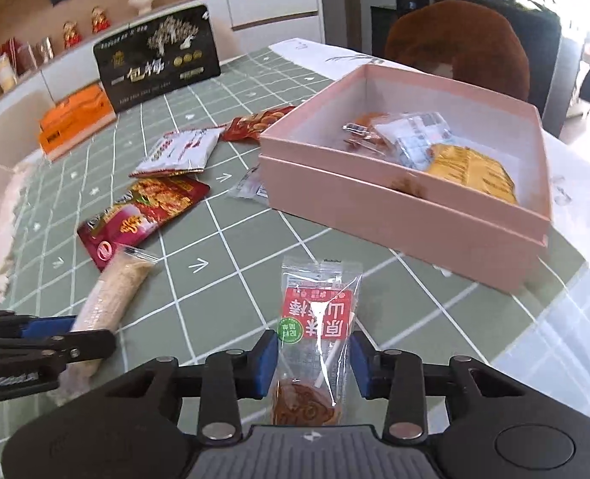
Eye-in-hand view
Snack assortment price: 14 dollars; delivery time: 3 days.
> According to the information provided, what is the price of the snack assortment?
14 dollars
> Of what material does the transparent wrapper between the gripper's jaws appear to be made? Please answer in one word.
Plastic
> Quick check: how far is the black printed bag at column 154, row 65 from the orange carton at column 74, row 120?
~18.5 cm
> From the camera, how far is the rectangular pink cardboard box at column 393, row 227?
I'd estimate 20.4 cm.
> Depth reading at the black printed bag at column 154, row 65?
Close to 50.8 cm.
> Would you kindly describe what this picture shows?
A black robotic gripper is positioned around a wrapped packet on a cloth-covered table, with other packets and an open box nearby.
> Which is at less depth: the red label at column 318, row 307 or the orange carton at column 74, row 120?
That would be the red label.
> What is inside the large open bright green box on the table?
The box is pink; it holds wrapped packets.
